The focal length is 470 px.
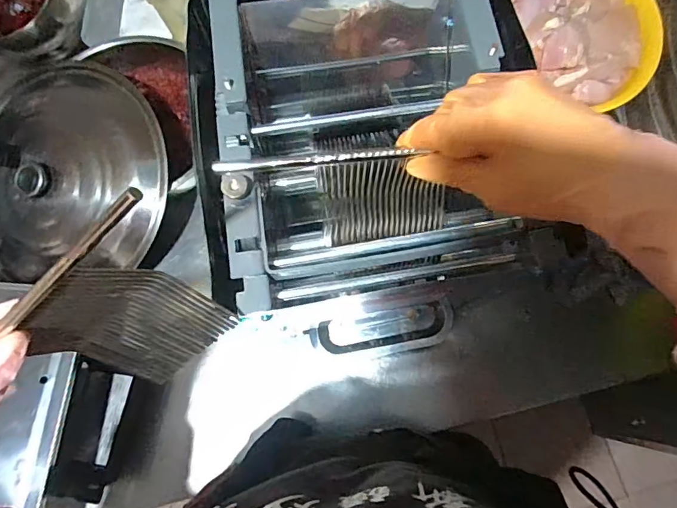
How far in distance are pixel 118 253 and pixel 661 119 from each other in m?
0.809

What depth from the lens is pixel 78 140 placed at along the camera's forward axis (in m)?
0.600

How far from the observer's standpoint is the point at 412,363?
609 mm

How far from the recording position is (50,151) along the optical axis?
60.2cm

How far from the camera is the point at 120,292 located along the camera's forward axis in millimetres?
278

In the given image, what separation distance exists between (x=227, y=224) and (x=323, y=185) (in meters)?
0.114

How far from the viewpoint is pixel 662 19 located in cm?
63.1

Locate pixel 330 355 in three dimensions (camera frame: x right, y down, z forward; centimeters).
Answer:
(-0.8, 13.0, 61.7)

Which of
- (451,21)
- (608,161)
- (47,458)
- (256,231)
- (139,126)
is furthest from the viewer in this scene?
(139,126)

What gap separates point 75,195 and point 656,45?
0.797 metres

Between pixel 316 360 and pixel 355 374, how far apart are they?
2.10 inches

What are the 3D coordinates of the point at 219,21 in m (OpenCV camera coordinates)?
(-0.098, -0.193, 0.380)

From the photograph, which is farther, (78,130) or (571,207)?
(78,130)

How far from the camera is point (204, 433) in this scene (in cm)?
60.9

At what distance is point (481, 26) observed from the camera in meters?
0.374

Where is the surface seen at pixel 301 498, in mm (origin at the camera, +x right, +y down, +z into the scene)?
(-21, 143, 286)

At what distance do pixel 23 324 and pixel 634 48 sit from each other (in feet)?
2.476

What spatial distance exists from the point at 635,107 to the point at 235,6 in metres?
0.683

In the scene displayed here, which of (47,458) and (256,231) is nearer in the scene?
(256,231)

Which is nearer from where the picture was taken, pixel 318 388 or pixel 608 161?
pixel 608 161

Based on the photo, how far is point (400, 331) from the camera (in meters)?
0.614

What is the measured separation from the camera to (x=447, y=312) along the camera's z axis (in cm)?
60.3

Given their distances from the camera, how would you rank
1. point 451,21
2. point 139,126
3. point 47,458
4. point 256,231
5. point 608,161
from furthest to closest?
1. point 139,126
2. point 47,458
3. point 451,21
4. point 256,231
5. point 608,161
